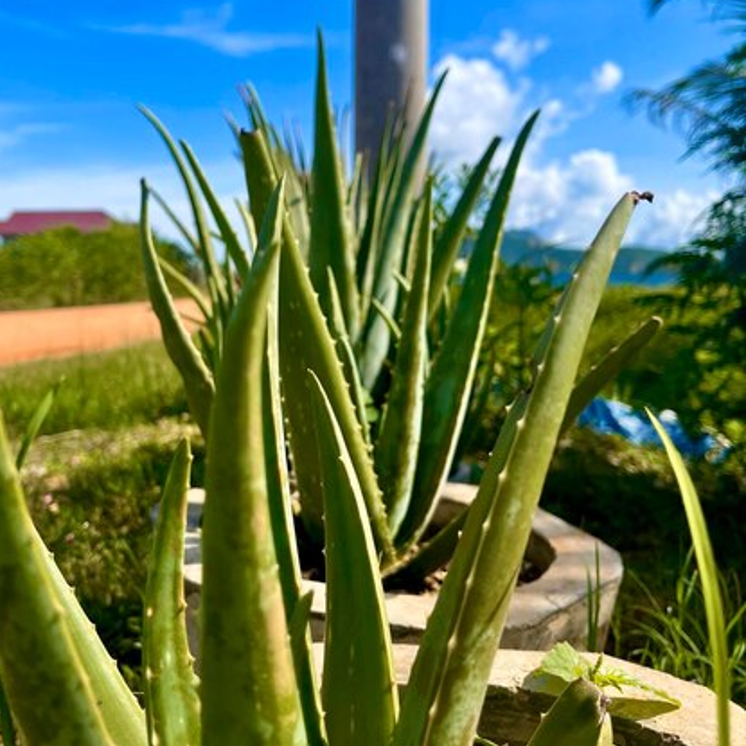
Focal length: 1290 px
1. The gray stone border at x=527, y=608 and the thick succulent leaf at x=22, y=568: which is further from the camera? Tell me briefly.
The gray stone border sits farther back.
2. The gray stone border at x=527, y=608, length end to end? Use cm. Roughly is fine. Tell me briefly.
I'd guess 41 centimeters.
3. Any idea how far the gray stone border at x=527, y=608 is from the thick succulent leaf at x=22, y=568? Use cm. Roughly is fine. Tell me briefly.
Around 65 centimeters.
